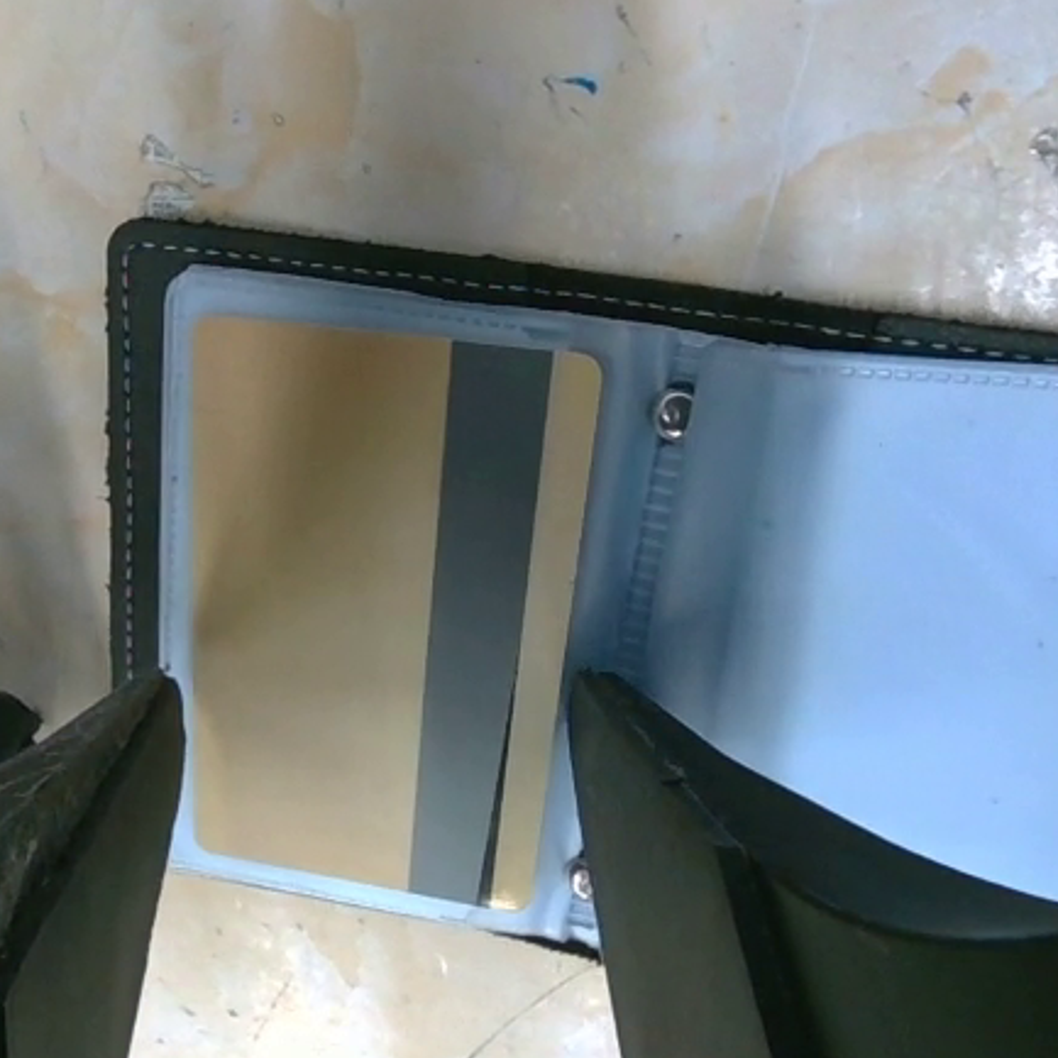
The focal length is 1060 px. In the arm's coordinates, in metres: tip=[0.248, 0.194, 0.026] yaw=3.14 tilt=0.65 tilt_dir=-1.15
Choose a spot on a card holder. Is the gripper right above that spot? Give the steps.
Card holder: pixel (959, 555)
Where the gripper would land: (383, 686)
Offset right in the picture ≈ 0.072 m
Offset up in the picture ≈ 0.025 m
Picture right, in the arm's axes = (cos(yaw), sin(yaw)) = (cos(3.14), sin(3.14)) = (-1.000, 0.002)
Picture up, in the arm's axes = (-sin(yaw), cos(yaw)) = (-0.002, -1.000)
Move = offset right × picture right + offset up × picture up = 0.072 × (-1.000, 0.002) + 0.025 × (-0.002, -1.000) = (-0.072, -0.025) m
Goal = tip + move = (0.248, 0.194) + (-0.072, -0.025) = (0.176, 0.169) m
Length of the move = √((-0.072)² + (-0.025)²) = 0.076 m
Lined up (within 0.02 m)? 0.076 ≥ 0.02, so no
